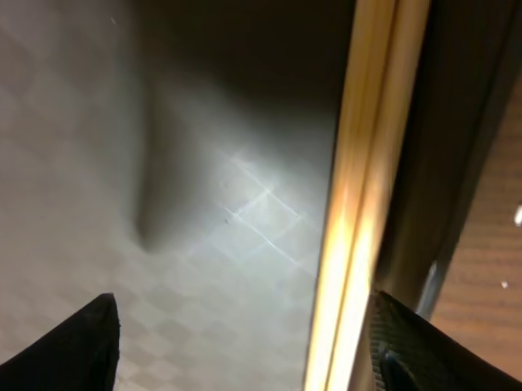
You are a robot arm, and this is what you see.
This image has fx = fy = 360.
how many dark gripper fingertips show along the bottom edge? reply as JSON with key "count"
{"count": 2}
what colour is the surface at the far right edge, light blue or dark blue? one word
Brown
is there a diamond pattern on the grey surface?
Yes, the grey surface has a pattern of diamonds on it.
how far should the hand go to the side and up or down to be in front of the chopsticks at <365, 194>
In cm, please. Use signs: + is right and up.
[3.0, 3.3]
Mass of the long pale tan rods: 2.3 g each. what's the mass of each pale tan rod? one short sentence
Each pale tan rod has a mass of 2.3 g.
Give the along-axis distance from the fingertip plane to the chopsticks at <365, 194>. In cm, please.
1.0
